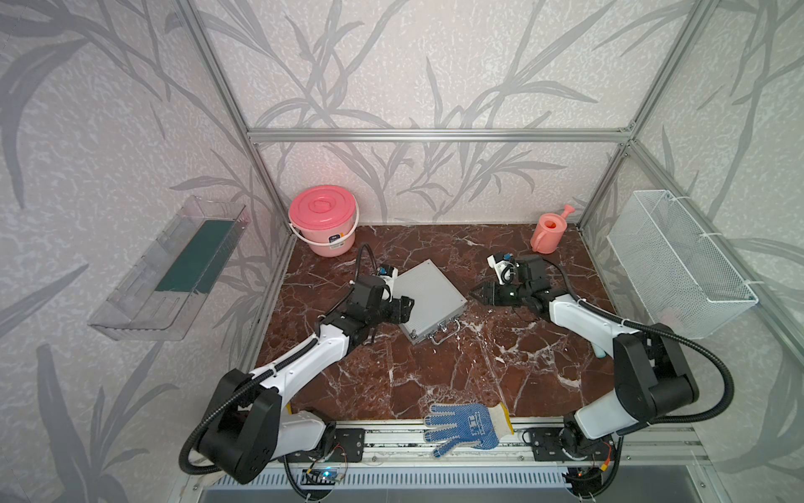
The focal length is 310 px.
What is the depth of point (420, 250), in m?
1.156
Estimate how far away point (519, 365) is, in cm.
88.2
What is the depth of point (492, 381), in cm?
85.2
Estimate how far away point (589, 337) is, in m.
0.563
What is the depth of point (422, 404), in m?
0.814
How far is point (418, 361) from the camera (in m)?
0.887
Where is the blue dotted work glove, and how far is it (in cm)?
(474, 425), 77.7 cm
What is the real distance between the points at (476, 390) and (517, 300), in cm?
27.8
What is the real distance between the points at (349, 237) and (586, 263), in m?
0.851
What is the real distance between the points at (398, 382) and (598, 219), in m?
0.948
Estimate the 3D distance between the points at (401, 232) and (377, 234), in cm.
9.4
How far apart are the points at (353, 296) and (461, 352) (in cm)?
40.8
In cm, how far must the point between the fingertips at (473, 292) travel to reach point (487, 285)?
9.2
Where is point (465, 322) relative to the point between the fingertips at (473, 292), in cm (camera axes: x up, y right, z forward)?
-10.2, -1.4, 7.2
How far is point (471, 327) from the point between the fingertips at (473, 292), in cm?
13.0
